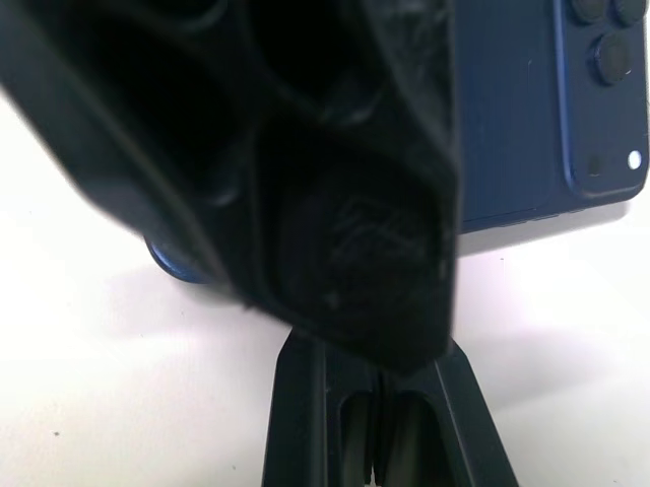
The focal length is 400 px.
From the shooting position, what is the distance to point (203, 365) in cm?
10.4

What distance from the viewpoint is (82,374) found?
0.10 m

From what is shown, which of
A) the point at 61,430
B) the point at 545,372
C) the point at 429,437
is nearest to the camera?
the point at 429,437

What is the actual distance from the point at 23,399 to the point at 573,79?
18.4cm

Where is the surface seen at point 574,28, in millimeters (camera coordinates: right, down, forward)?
(84, -71, 130)

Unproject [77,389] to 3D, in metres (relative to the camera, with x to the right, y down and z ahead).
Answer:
(-0.059, 0.035, 0.096)

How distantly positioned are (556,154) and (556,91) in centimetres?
2.1

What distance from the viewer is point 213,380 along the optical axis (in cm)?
10.3

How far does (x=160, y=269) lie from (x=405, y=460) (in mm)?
77

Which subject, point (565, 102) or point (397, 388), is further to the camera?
point (565, 102)

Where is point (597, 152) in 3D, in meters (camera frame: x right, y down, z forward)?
(0.099, -0.032, 0.141)

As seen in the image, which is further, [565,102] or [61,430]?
[565,102]

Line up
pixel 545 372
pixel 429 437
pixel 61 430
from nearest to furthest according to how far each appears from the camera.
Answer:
pixel 429 437
pixel 61 430
pixel 545 372

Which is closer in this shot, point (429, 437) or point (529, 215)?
point (429, 437)

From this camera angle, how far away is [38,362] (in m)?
0.10

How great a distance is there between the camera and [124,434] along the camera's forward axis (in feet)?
0.31

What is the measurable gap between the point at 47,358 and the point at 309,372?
0.237 ft

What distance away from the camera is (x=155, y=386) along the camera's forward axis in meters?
0.10

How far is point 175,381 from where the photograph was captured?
101 millimetres

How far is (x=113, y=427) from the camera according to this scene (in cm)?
9.5

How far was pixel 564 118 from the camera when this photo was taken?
13.5 centimetres

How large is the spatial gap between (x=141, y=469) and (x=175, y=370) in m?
0.02
